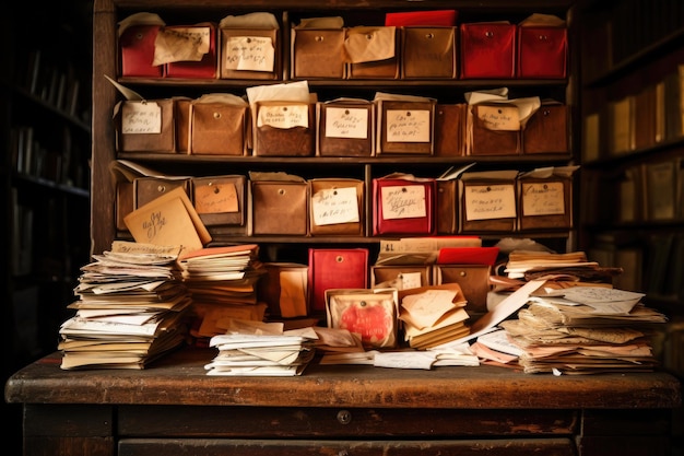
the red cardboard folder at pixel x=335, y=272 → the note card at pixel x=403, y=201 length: 0.23 m
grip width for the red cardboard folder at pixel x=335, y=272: 0.11 m
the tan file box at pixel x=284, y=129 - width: 0.14 m
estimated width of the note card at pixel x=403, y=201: 0.10 m
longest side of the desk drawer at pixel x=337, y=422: 0.85 m
